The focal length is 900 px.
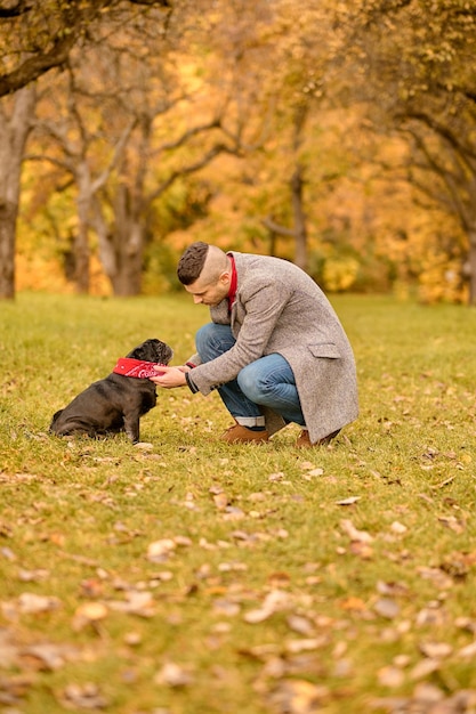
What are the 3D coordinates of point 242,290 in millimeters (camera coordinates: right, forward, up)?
(36, 7090, 528)

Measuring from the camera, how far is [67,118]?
91.0 feet

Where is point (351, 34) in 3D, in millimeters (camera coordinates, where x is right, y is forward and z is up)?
(2264, 17969, 6459)

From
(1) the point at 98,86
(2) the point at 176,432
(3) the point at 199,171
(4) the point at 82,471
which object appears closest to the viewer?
(4) the point at 82,471

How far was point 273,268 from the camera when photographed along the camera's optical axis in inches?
284

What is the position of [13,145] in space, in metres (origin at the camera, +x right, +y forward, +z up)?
(-5.64, 22.50, 5.31)

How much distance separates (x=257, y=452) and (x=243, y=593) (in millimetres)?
2861

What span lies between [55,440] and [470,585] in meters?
4.09

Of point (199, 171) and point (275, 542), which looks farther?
point (199, 171)

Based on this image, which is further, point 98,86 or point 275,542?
point 98,86

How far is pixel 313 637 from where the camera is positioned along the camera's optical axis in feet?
13.8

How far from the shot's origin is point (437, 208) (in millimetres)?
37188

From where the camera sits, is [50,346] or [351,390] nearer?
[351,390]

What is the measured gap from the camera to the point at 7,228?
22.5m

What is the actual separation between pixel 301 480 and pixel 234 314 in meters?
1.50

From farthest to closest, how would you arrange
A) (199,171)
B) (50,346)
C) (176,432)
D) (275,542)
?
1. (199,171)
2. (50,346)
3. (176,432)
4. (275,542)

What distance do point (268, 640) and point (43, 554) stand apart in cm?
157

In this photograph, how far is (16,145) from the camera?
888 inches

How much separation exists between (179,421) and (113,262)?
24.7 m

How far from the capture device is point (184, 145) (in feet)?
114

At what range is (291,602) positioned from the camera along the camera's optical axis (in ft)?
14.9

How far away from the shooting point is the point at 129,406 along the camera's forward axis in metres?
7.59

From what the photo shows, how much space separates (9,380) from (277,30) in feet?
59.5
